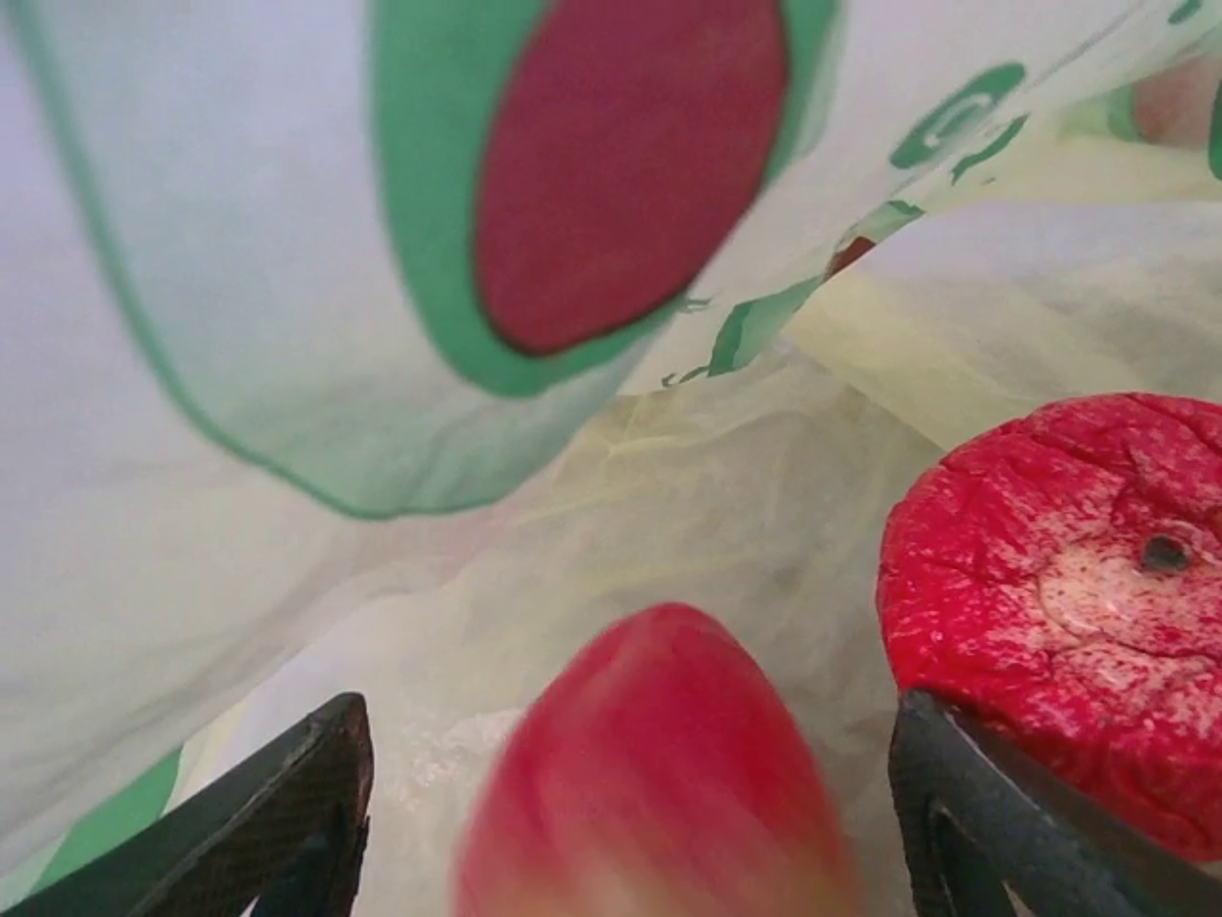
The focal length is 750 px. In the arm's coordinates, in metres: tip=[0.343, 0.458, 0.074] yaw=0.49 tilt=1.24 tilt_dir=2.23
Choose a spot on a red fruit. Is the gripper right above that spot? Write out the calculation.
Red fruit: at (661, 784)
Spot straight below the gripper: (685, 775)
Error right in the picture ≈ -0.004 m
Error up in the picture ≈ 0.000 m
Picture right, in the arm's axes = (cos(yaw), sin(yaw)) = (cos(0.49), sin(0.49)) = (0.882, 0.471)
Picture up, in the arm's axes = (-sin(yaw), cos(yaw)) = (-0.471, 0.882)
Move = error right * picture right + error up * picture up = -0.004 * (0.882, 0.471) + 0.000 * (-0.471, 0.882) = (-0.004, -0.002) m
New position = tip + move = (0.343, 0.458) + (-0.004, -0.002) = (0.339, 0.456) m
Distance to move = sqrt((-0.004)^2 + (-0.002)^2) = 0.004 m
Lined up (within 0.02 m)? 0.004 < 0.02, so yes
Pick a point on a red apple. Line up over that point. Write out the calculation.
Red apple: at (1079, 574)
Spot straight below the gripper: (685, 775)
Error right in the picture ≈ 0.056 m
Error up in the picture ≈ 0.011 m
Picture right, in the arm's axes = (cos(yaw), sin(yaw)) = (cos(0.49), sin(0.49)) = (0.882, 0.471)
Picture up, in the arm's axes = (-sin(yaw), cos(yaw)) = (-0.471, 0.882)
Move = error right * picture right + error up * picture up = 0.056 * (0.882, 0.471) + 0.011 * (-0.471, 0.882) = (0.044, 0.036) m
New position = tip + move = (0.343, 0.458) + (0.044, 0.036) = (0.387, 0.494) m
Distance to move = sqrt(0.044^2 + 0.036^2) = 0.057 m
Lined up already (within 0.02 m)? 0.057 >= 0.02, so no
